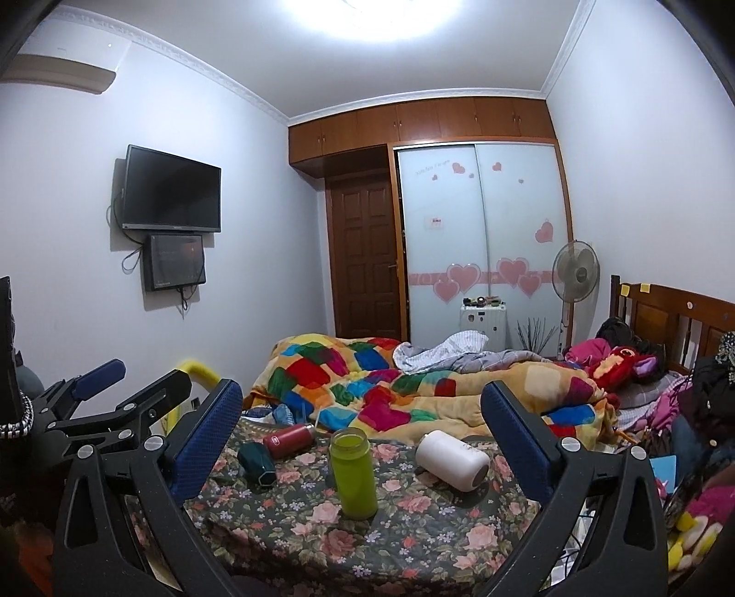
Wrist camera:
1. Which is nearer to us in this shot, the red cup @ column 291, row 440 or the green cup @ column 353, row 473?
The green cup
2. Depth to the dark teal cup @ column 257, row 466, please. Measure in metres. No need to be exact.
Approx. 0.48 metres
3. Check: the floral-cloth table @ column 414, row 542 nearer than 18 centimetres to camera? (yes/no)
No
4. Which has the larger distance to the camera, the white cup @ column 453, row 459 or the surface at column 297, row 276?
The surface at column 297, row 276
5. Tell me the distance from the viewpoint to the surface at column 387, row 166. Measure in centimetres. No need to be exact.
Approx. 286 centimetres
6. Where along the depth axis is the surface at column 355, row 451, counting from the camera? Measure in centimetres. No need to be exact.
Approx. 37 centimetres
